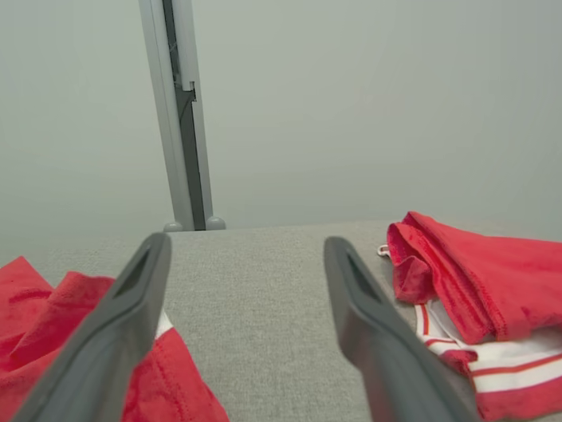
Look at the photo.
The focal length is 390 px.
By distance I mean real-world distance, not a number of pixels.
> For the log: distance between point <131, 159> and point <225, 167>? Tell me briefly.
That's roughly 18 centimeters.
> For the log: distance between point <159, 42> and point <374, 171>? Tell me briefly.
That's roughly 45 centimeters.
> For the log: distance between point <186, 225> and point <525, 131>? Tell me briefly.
That's roughly 68 centimeters.
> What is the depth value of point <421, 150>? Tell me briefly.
Depth: 78 centimeters.
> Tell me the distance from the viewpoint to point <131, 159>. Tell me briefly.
74 centimeters, roughly.
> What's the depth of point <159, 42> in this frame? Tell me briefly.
Around 68 centimeters.
